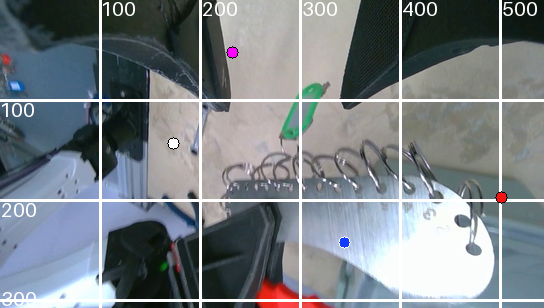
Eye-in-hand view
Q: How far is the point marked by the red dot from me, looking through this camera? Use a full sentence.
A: The z-distance from the camera to the point marked by the red dot is 340 mm.
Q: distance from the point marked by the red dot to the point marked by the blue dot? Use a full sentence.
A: The 3D distance between the point marked by the red dot and the point marked by the blue dot comes to 339 mm.
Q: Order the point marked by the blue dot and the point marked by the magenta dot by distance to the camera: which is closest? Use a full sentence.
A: Looking at the point marked by the blue dot and the point marked by the magenta dot, the camera sits closer to the point marked by the blue dot.
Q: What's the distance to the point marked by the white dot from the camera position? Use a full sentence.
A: The point marked by the white dot lies at roughly 593 mm from the camera.
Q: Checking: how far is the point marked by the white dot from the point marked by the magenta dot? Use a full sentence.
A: The vector from the point marked by the white dot to the point marked by the magenta dot has a length of 263 mm.
